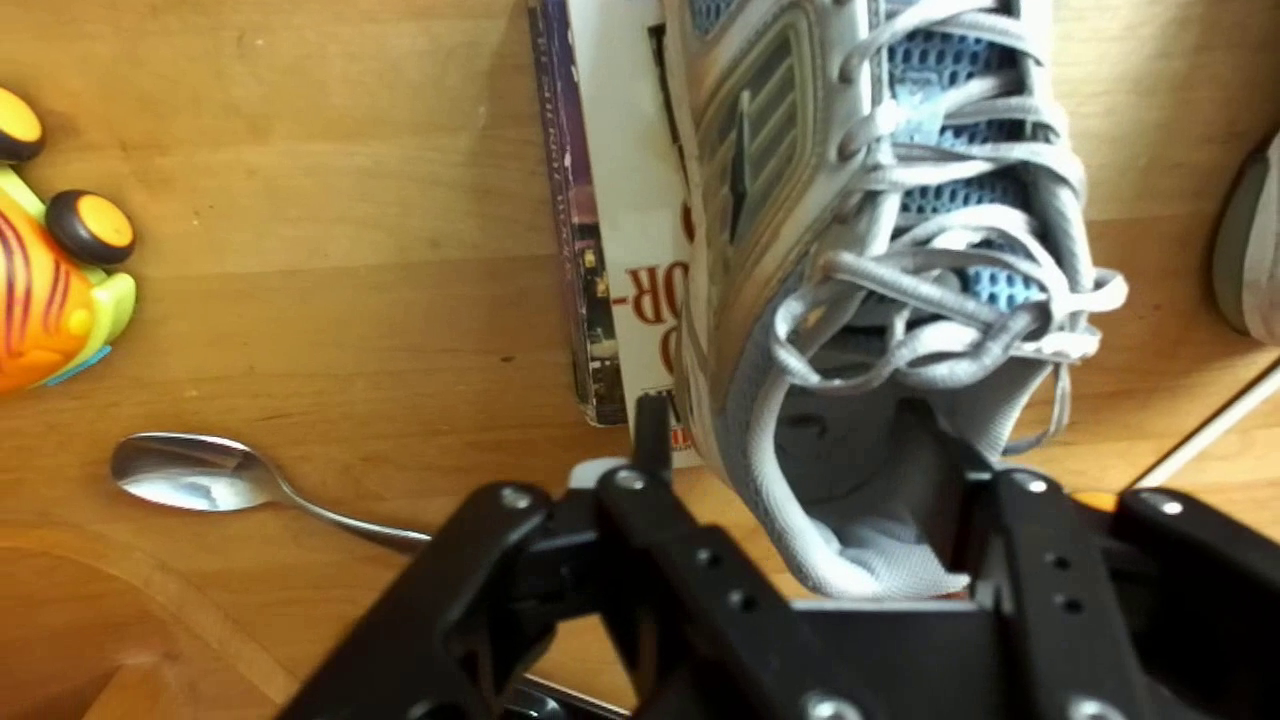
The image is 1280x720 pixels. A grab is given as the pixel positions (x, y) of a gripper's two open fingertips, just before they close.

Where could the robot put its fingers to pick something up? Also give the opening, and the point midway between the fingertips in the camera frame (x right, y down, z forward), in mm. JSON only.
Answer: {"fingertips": [[209, 531], [254, 413]], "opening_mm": 68, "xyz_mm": [-184, 50, 326]}

